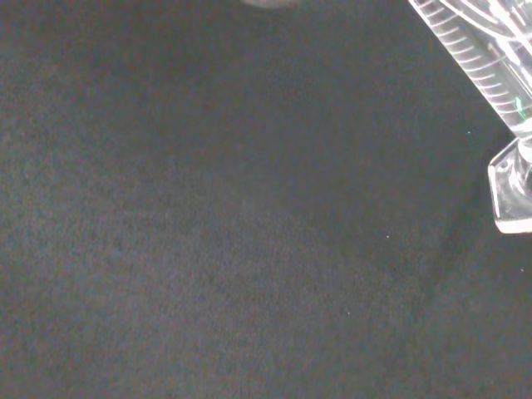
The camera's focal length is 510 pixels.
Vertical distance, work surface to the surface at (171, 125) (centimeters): 0.0
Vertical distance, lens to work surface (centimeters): 25.6
